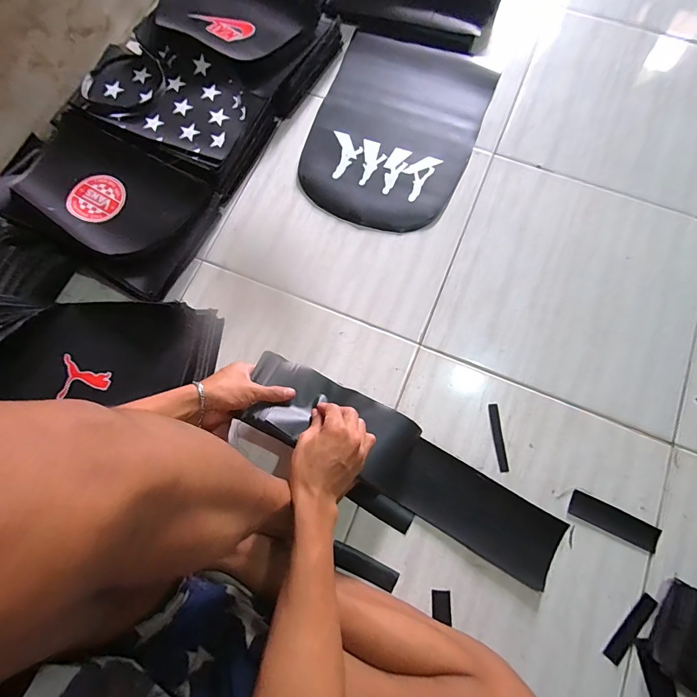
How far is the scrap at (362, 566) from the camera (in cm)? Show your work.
Opposite edges: (333, 551), (397, 582)
Real size ≈ 9.9 cm
Apparent size = √((397 − 333)² + (582 − 551)²) = 71 px
Focal length ≈ 380 px
Distance = focal length × real size / apparent size = 380 × 9.9 / 71 = 53.0 cm
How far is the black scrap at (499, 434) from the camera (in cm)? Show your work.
Opposite edges: (491, 403), (504, 473)
Real size ≈ 10.7 cm
Apparent size = √((504 − 491)² + (473 − 403)²) = 71 px
Distance = focal length × real size / apparent size = 380 × 10.7 / 71 = 57.3 cm
